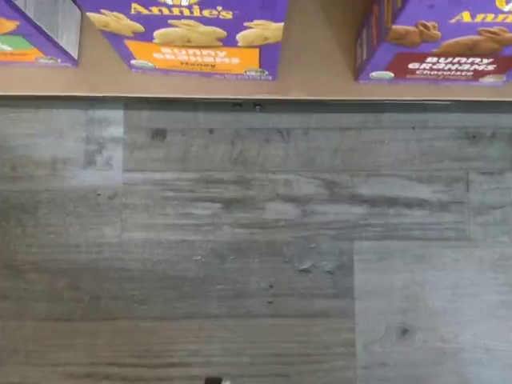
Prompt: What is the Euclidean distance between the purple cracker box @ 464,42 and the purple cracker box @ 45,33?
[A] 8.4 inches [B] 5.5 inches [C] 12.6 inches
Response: C

